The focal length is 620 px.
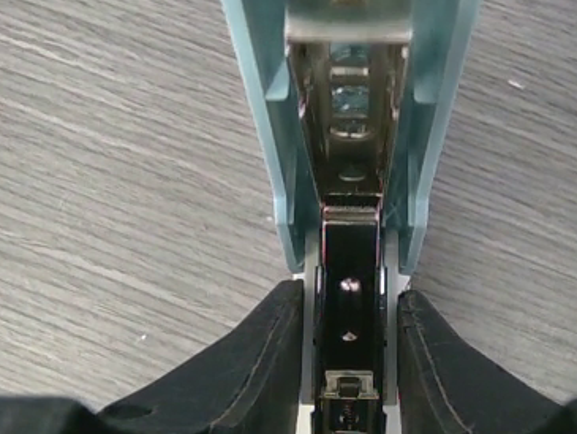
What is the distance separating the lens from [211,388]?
0.086 m

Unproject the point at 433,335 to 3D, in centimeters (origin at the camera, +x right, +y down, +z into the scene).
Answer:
(2.6, 2.1, 10.7)

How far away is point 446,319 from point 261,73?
98 mm

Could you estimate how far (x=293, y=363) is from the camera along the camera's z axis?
122 millimetres

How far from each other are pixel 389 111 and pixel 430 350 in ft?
0.133

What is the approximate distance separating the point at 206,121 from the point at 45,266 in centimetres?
6.2

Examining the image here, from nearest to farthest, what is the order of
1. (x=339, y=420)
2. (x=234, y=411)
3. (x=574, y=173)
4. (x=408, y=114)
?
(x=234, y=411), (x=408, y=114), (x=339, y=420), (x=574, y=173)

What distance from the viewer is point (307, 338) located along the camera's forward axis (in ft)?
0.440

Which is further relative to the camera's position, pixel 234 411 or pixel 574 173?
pixel 574 173

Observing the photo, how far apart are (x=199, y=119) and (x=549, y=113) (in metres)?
0.094

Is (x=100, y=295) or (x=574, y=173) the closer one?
(x=574, y=173)

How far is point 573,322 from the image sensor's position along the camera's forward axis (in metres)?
0.155

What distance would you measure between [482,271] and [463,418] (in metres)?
0.095

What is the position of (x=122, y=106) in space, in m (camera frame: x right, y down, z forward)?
(-0.046, -0.030, 0.179)

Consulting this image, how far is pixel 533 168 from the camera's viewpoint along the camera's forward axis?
157mm

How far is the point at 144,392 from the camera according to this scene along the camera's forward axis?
8.7 centimetres

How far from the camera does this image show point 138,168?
178 mm

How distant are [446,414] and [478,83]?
109 millimetres

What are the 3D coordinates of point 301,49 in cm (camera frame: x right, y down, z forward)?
(0.2, -2.4, 9.1)

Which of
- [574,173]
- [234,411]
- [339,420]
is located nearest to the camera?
[234,411]

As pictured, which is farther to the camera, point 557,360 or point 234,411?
point 557,360

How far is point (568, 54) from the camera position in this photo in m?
0.154

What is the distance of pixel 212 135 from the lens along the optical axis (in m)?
0.174
